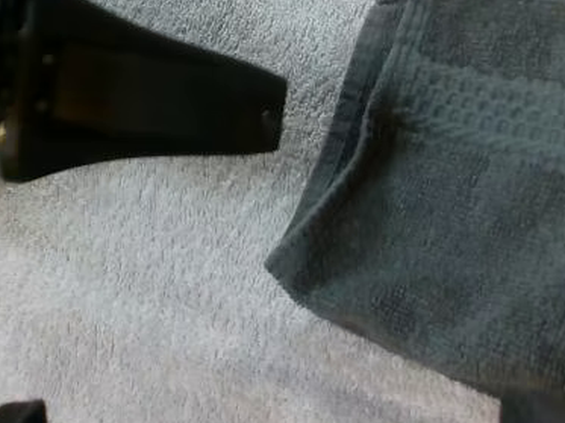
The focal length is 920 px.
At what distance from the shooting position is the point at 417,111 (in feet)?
1.140

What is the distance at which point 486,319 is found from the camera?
0.323 m

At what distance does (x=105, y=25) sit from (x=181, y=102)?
0.030m

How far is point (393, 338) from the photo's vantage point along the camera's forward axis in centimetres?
34.0

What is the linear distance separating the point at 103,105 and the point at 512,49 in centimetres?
16.3

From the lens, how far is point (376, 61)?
14.16 inches

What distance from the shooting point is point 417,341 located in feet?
1.098

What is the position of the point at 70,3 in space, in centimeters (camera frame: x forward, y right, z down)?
(23.3, -5.5, -5.3)

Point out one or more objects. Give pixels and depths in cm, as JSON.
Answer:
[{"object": "towel", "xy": [515, 199], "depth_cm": 32.5}]

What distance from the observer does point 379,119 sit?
0.353 m

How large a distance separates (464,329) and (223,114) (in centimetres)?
12.3

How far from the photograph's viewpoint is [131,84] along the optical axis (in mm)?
245

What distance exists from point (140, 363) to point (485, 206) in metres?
0.163

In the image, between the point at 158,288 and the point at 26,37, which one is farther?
the point at 158,288

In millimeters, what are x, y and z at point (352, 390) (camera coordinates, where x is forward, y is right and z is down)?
(346, 25, 66)

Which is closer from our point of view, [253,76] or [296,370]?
[253,76]

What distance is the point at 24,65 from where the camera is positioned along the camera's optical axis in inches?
8.96

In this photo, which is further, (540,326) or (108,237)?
(108,237)
